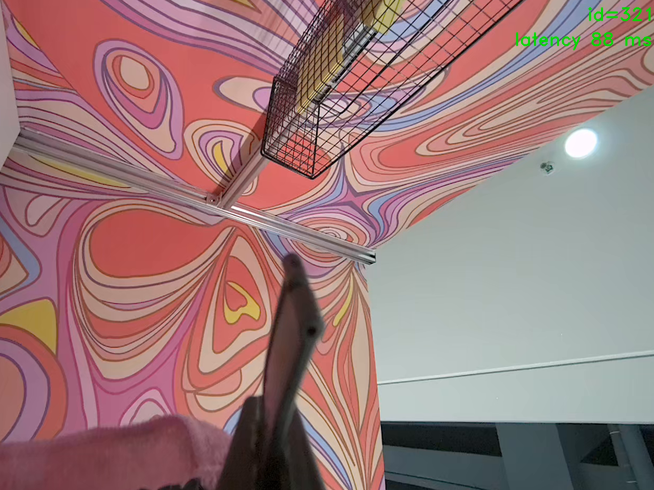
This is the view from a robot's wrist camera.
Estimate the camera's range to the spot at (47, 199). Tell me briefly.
Around 62.9 cm.
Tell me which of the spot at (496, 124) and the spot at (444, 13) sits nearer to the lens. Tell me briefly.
The spot at (444, 13) sits closer.
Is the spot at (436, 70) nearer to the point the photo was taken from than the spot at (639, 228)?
yes
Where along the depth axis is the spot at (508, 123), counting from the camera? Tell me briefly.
Estimated at 71.9 cm.
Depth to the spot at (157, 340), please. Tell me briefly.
It's about 67.7 cm away.
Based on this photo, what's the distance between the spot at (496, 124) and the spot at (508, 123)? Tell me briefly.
Best guess: 1.9 cm.
